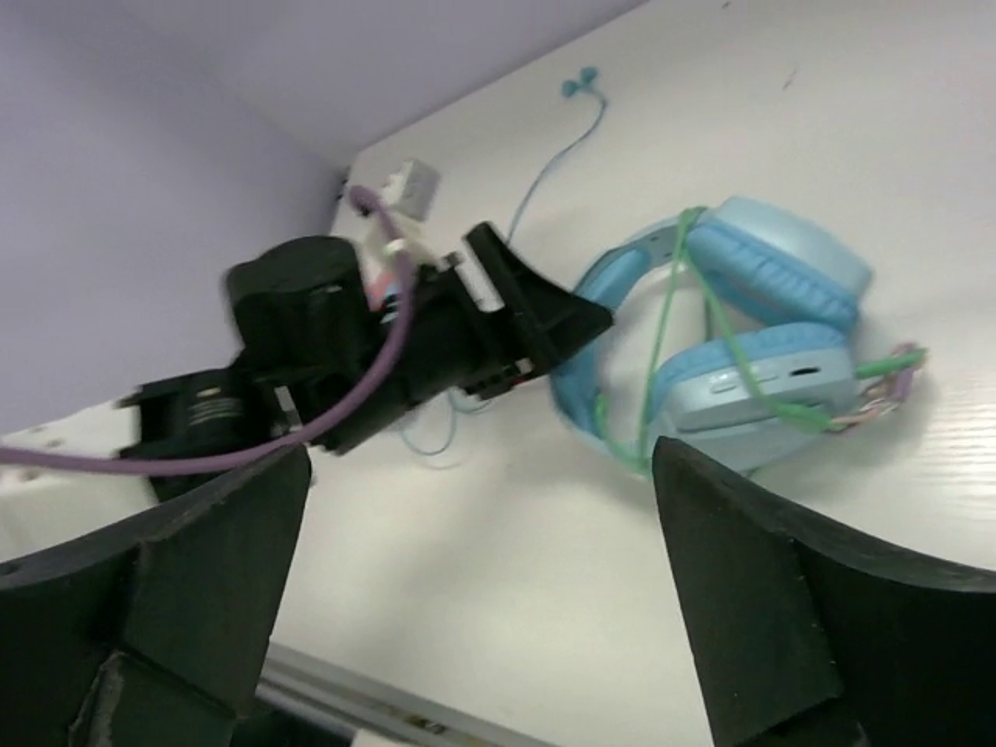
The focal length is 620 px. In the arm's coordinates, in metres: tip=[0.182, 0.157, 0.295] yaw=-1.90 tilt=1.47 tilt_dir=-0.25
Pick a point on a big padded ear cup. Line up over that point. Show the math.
Big padded ear cup: at (775, 288)
Spot straight below the gripper: (820, 626)
Gap right in the image ≈ 0.044 m, ignoring height (the point only appears left of the landing spot because of the viewpoint)
Gap up in the image ≈ 0.160 m
Image right, in the arm's axes = (cos(yaw), sin(yaw)) = (cos(-1.90), sin(-1.90)) = (-0.323, -0.946)
Image up, in the arm's axes = (-sin(yaw), cos(yaw)) = (0.946, -0.323)
Move = gap right * image right + gap up * image up = 0.044 * (-0.323, -0.946) + 0.160 * (0.946, -0.323) = (0.137, -0.093) m
New position = tip + move = (0.182, 0.157) + (0.137, -0.093) = (0.319, 0.064) m
Length of the move = sqrt(0.137^2 + (-0.093)^2) = 0.166 m
Already lined up (within 0.02 m)? 0.166 >= 0.02, so no
